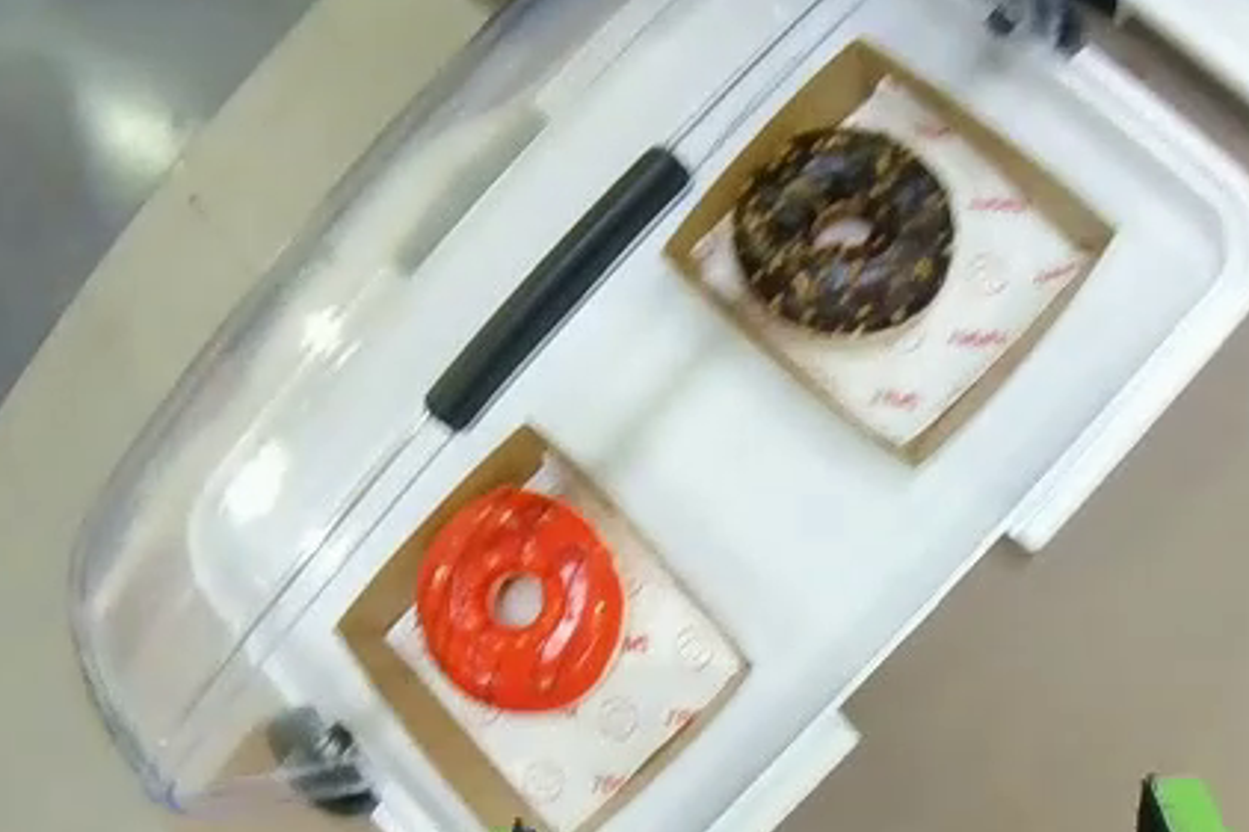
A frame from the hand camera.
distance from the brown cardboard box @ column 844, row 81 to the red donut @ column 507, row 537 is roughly 24.4 cm
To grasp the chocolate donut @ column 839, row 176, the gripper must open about 8.9 cm.
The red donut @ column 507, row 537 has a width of 9.2 cm.
